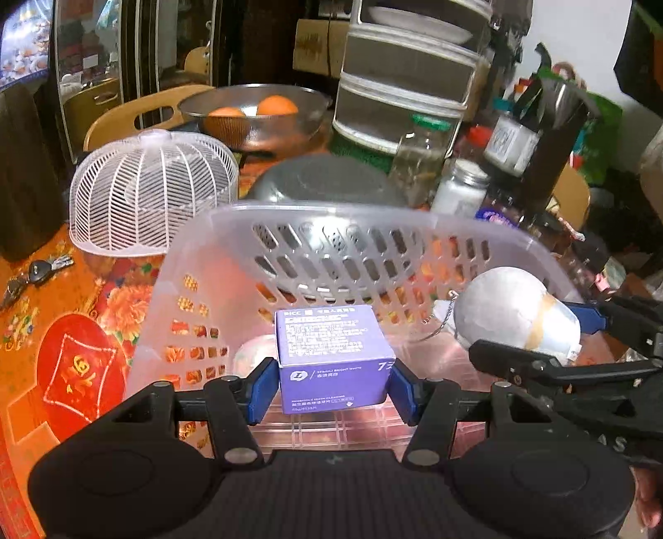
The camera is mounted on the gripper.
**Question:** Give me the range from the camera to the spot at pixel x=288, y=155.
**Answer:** 53.4 centimetres

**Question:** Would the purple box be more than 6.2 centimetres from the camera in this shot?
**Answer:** yes

